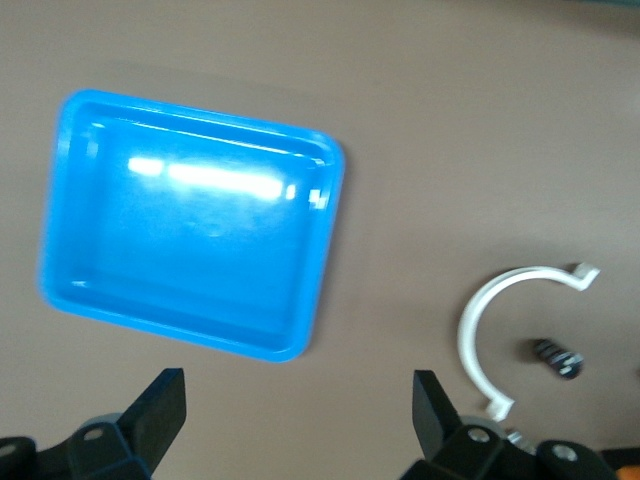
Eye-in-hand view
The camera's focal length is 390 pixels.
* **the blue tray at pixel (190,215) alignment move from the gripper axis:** 14.9 centimetres left; 7.0 centimetres up
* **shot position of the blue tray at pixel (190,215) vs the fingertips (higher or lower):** higher
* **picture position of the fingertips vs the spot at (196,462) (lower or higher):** higher
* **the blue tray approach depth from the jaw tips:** 30.6 centimetres
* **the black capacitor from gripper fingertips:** 35.6 centimetres
